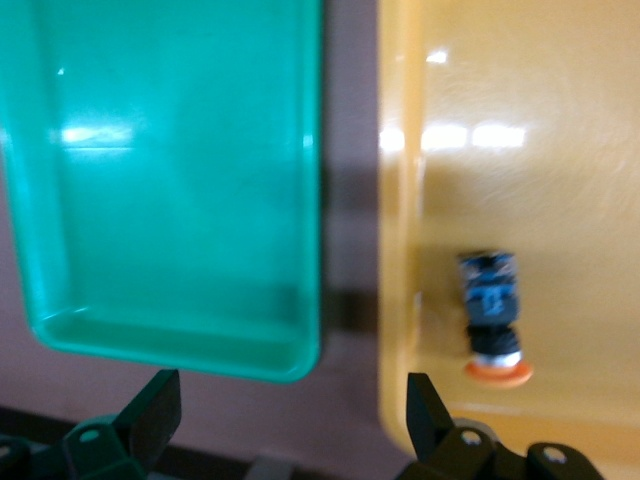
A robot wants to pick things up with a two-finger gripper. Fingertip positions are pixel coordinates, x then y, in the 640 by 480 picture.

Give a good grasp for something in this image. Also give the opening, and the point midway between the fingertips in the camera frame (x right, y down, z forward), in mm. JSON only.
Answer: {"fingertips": [[445, 310], [528, 308]], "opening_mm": 51, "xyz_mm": [106, 44, 250]}

